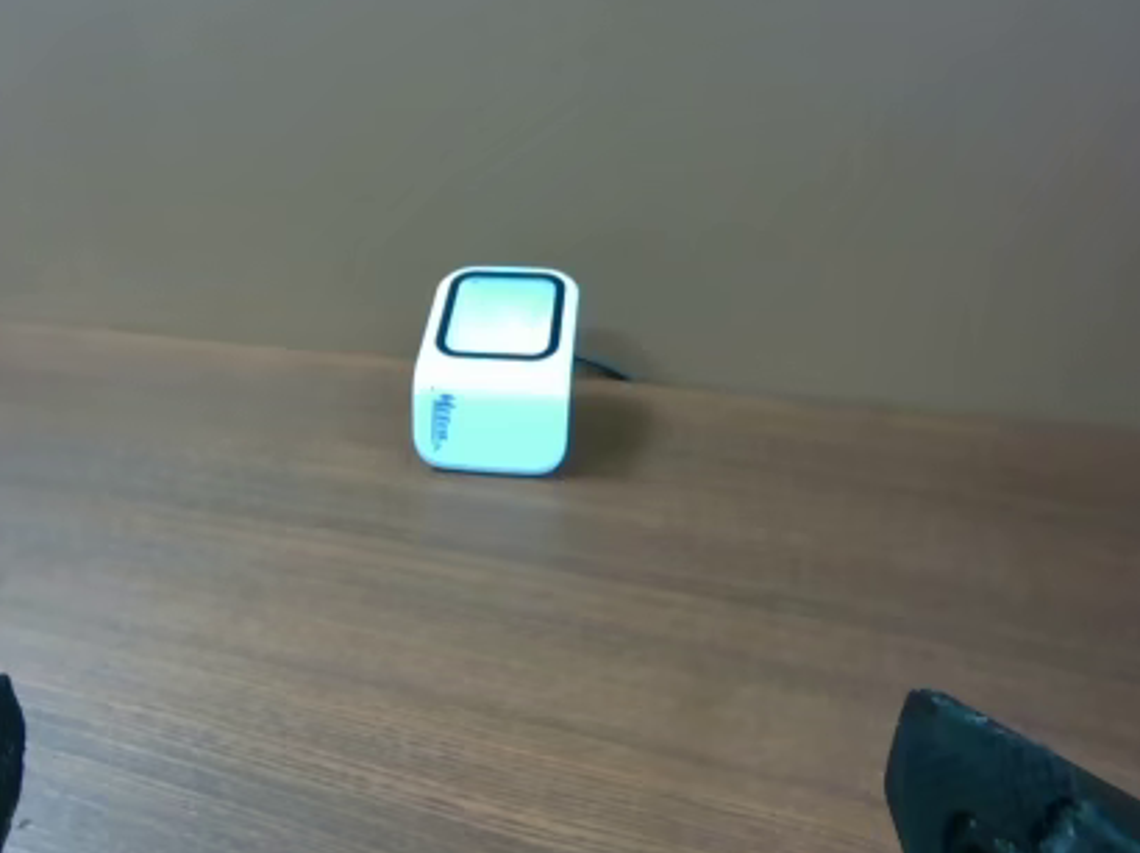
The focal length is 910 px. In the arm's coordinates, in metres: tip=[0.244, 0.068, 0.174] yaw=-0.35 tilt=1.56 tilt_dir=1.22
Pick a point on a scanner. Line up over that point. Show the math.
Scanner: pixel (499, 370)
Going straight down, the gripper lands: below the picture
Offset right in the picture ≈ 0.019 m
Offset up in the picture ≈ 0.401 m
Picture right, in the arm's axes = (cos(yaw), sin(yaw)) = (cos(-0.35), sin(-0.35)) = (0.939, -0.343)
Picture up, in the arm's axes = (-sin(yaw), cos(yaw)) = (0.343, 0.939)
Move = offset right · picture right + offset up · picture up = 0.019 · (0.939, -0.343) + 0.401 · (0.343, 0.939) = (0.155, 0.370) m
Goal = tip + move = (0.244, 0.068) + (0.155, 0.370) = (0.399, 0.438) m
Distance to move = √(0.155² + 0.370²) = 0.401 m
Already lined up (within 0.02 m)? 0.401 ≥ 0.02, so no
